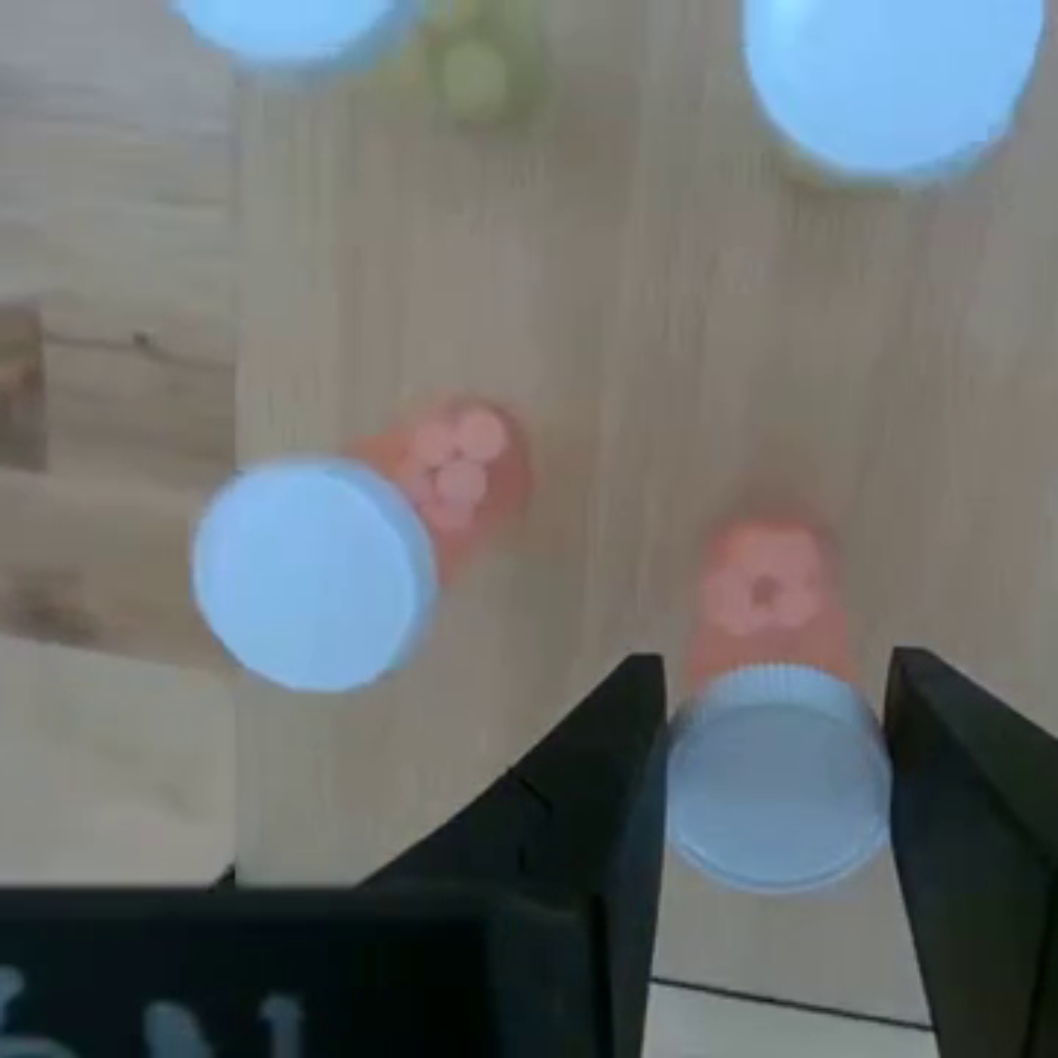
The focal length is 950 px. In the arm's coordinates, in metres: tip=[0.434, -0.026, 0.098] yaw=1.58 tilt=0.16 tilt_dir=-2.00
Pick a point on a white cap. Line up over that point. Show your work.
White cap: pixel (315, 559)
Going straight down, the gripper lands at: (759, 697)
Offset right in the image ≈ -0.048 m
Offset up in the image ≈ 0.016 m
Image right, in the arm's axes = (cos(yaw), sin(yaw)) = (cos(1.58), sin(1.58)) = (-0.009, 1.000)
Image up, in the arm's axes = (-sin(yaw), cos(yaw)) = (-1.000, -0.009)
Move = offset right * image right + offset up * image up = -0.048 * (-0.009, 1.000) + 0.016 * (-1.000, -0.009) = (-0.016, -0.048) m
New position = tip + move = (0.434, -0.026) + (-0.016, -0.048) = (0.418, -0.074) m
Length of the move = sqrt((-0.016)^2 + (-0.048)^2) = 0.051 m
Lined up to begin with (within 0.02 m)? 0.051 >= 0.02, so no
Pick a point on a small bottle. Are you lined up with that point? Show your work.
Small bottle: pixel (780, 747)
Going straight down, the gripper lands at: (759, 697)
Offset right in the image ≈ 0.003 m
Offset up in the image ≈ 0.002 m
Image right, in the arm's axes = (cos(yaw), sin(yaw)) = (cos(1.58), sin(1.58)) = (-0.009, 1.000)
Image up, in the arm's axes = (-sin(yaw), cos(yaw)) = (-1.000, -0.009)
Move = offset right * image right + offset up * image up = 0.003 * (-0.009, 1.000) + 0.002 * (-1.000, -0.009) = (-0.002, 0.003) m
New position = tip + move = (0.434, -0.026) + (-0.002, 0.003) = (0.432, -0.023) m
Length of the move = sqrt((-0.002)^2 + 0.003^2) = 0.004 m
Lined up (within 0.02 m)? 0.004 < 0.02, so yes
